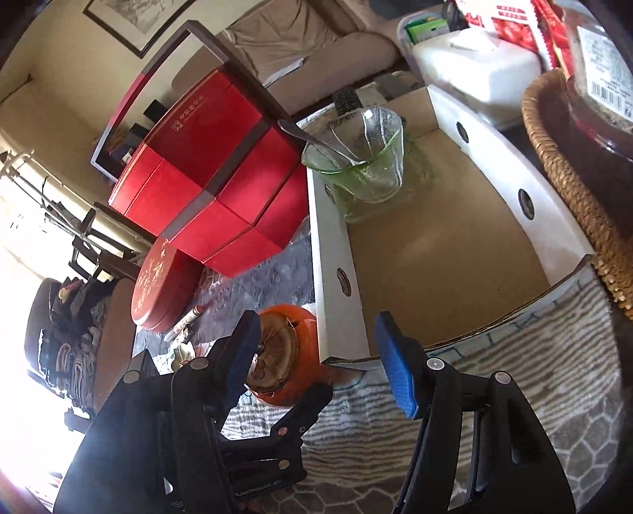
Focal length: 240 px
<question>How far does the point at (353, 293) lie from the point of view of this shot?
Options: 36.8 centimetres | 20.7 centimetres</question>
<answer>20.7 centimetres</answer>
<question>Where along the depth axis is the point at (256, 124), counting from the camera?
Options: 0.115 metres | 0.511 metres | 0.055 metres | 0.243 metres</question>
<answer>0.243 metres</answer>
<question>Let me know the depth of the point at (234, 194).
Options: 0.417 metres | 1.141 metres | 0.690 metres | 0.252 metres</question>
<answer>0.252 metres</answer>
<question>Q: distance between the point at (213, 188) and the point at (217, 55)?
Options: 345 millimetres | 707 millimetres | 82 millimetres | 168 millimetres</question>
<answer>168 millimetres</answer>
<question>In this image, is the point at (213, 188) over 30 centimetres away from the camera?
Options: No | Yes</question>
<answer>No</answer>
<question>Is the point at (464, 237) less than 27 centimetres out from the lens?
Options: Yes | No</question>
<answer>Yes</answer>
